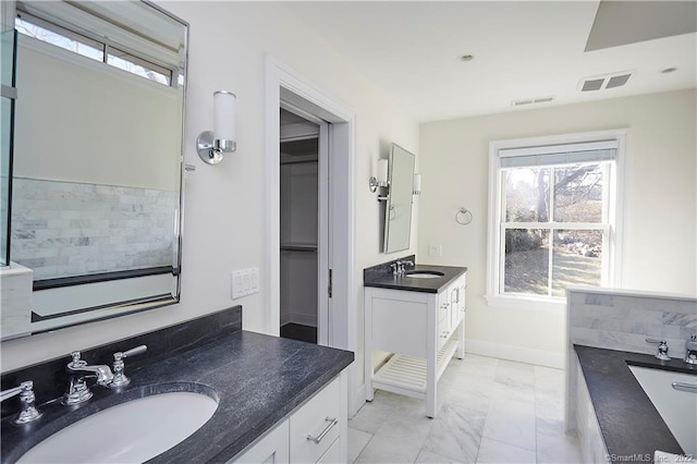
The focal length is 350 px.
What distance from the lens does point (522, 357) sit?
338 cm

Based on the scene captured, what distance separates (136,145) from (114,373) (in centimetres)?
66

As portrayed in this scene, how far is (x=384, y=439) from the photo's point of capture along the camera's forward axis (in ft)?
7.11

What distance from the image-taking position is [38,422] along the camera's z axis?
30.6 inches

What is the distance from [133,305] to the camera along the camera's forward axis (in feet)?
3.54

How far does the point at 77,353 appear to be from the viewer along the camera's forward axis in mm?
907

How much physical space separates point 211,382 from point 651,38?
293cm

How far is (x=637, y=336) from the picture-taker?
6.67 ft

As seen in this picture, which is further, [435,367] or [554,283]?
[554,283]

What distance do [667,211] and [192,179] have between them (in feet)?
11.7

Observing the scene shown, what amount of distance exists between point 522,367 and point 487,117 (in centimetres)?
242

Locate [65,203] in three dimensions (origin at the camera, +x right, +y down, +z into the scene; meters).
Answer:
(-0.74, -0.08, 0.92)

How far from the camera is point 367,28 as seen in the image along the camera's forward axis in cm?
193

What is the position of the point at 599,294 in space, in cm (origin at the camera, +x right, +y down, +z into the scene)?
(150, 37, 211)

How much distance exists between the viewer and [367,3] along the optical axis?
5.61 feet

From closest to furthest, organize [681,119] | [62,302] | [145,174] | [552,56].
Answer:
[62,302] < [145,174] < [552,56] < [681,119]

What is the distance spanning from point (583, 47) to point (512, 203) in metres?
1.60

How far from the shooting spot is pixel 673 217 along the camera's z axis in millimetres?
2865

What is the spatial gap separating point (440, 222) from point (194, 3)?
9.80 feet

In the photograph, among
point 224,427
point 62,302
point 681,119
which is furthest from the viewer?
point 681,119

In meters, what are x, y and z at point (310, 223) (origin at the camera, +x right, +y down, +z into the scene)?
(-0.47, -0.10, 4.41)

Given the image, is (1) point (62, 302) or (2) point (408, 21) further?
(2) point (408, 21)

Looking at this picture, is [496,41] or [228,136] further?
[496,41]
